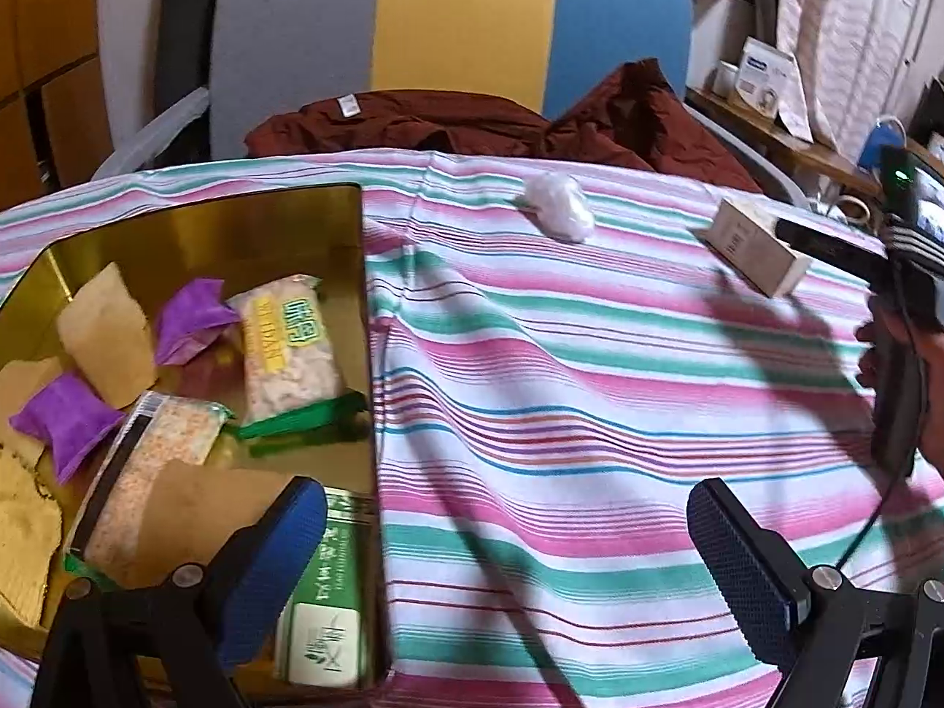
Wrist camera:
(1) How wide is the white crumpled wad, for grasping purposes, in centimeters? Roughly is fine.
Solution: 5
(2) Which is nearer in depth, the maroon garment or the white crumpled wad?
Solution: white crumpled wad
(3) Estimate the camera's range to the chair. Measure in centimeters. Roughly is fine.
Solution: 72
